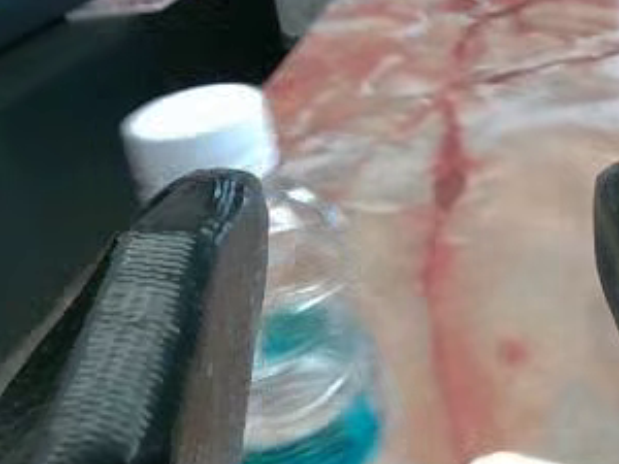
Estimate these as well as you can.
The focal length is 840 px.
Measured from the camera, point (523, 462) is 22.5 centimetres away.
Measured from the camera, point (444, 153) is 46.2 centimetres away.
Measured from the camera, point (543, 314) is 32.5 centimetres away.
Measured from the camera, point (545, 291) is 33.7 centimetres away.
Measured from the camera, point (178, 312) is 6.6 centimetres away.
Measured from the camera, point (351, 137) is 50.6 centimetres away.
